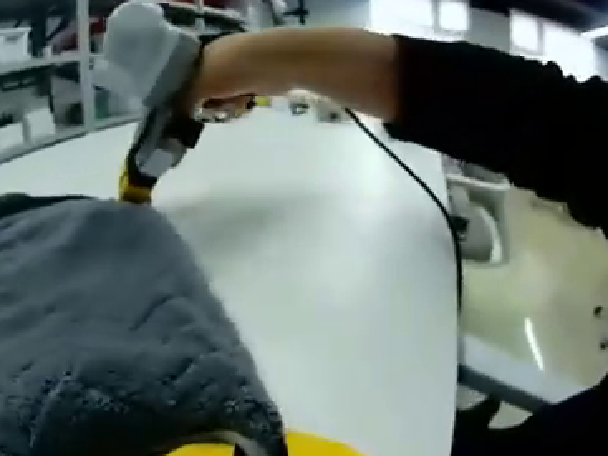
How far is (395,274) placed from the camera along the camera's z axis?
0.24 metres

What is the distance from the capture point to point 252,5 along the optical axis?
4754 mm

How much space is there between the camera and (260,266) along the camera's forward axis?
24.5cm

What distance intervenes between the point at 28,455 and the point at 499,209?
3.157ft

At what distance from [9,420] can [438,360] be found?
0.619ft

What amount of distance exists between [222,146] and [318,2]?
586.9 centimetres

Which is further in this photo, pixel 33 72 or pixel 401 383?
pixel 33 72

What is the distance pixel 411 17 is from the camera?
15.808 ft

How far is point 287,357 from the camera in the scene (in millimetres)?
163

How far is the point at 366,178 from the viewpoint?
1.565 ft

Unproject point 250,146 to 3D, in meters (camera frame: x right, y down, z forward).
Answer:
(-0.101, -0.163, 0.681)

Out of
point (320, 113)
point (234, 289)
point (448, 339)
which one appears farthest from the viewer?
point (320, 113)

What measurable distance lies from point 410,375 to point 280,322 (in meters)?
0.08

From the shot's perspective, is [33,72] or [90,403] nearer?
[90,403]

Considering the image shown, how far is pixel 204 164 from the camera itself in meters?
0.54

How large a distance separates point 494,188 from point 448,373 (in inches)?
30.00

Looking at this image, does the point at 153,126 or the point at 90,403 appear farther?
the point at 153,126

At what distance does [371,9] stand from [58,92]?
15.717 feet

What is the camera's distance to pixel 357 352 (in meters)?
0.17

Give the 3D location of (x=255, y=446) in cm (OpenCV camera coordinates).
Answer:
(-1.3, 6.8, 9.4)

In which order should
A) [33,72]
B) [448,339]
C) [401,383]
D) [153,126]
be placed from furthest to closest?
[33,72]
[153,126]
[448,339]
[401,383]

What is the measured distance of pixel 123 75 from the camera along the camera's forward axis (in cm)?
22.7

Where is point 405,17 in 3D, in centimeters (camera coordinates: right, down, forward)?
(174.3, -346.8, 485.1)
